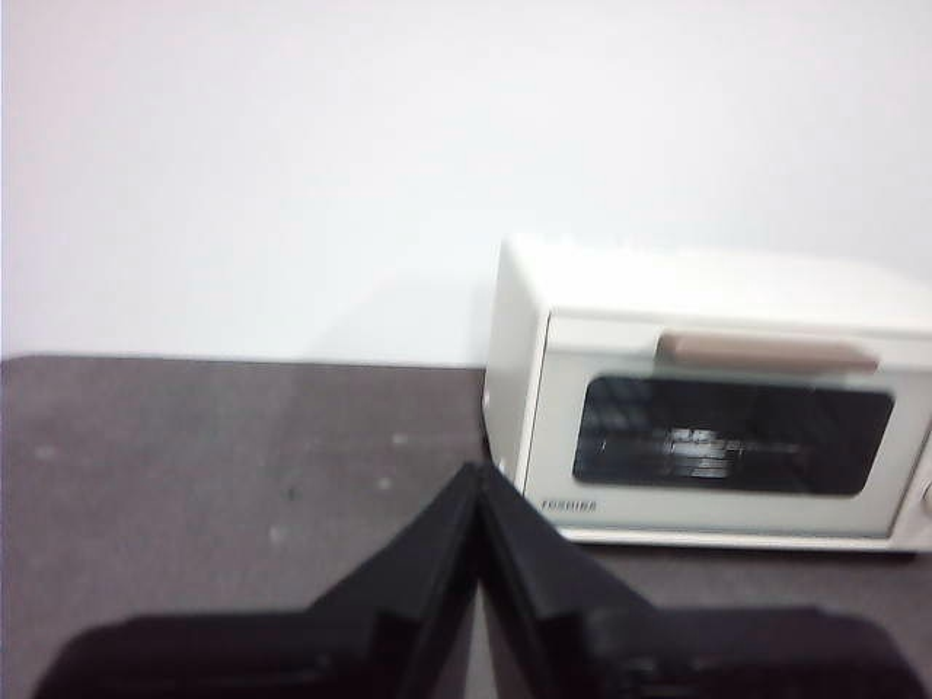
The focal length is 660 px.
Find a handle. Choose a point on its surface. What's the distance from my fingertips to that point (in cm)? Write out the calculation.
Where the fingertips would meet: pixel (482, 509), depth ≈ 12.3 cm
Handle: pixel (680, 348), depth ≈ 41.1 cm
Forward = object depth - fingertip depth = 41.1 - 12.3 = 28.8 cm
Right of the fingertips ≈ 12.5 cm
Down from the fingertips ≈ -3.1 cm
Distance = √(forward² + right² + down²) = √(28.8² + 12.5² + (-3.1)²) = 31.5 cm
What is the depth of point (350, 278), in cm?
75.5
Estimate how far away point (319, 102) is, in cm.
68.6
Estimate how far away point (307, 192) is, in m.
0.716
